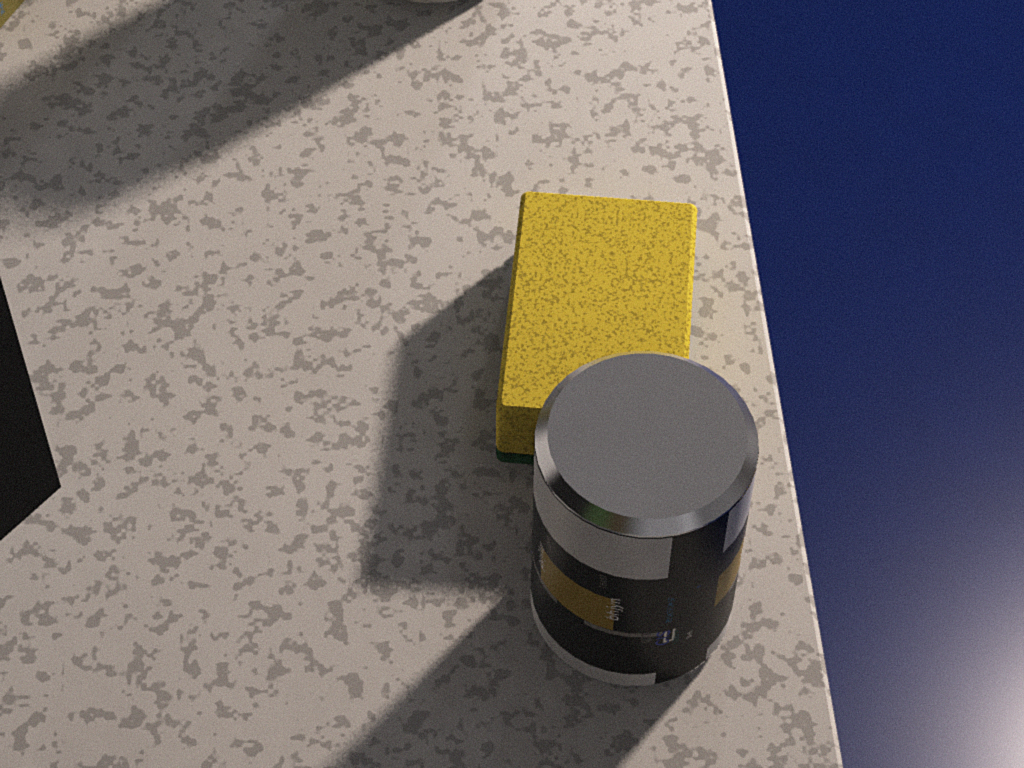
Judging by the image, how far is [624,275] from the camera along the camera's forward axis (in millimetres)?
862

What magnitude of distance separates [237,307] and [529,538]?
0.160 metres

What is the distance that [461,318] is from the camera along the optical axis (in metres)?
0.895

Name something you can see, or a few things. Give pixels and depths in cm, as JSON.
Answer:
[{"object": "sponge", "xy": [588, 297], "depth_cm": 85.5}]

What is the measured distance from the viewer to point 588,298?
2.805 feet

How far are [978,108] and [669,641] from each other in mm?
1514

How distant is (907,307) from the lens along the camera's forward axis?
2038 mm

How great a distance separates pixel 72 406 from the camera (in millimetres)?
868

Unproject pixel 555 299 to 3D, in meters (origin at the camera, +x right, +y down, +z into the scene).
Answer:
(0.017, -0.033, 0.855)

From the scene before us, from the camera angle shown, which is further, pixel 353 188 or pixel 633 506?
pixel 353 188

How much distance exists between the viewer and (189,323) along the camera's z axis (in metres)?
0.892

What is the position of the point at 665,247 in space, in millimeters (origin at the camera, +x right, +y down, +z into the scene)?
(60, -54, 870)

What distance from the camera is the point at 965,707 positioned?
5.902 ft

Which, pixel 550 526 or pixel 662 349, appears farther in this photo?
pixel 662 349

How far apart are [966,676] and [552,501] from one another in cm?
116.5

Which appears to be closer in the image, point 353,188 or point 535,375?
point 535,375

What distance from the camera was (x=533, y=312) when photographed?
0.851m

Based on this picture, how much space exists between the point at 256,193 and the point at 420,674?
0.239 meters
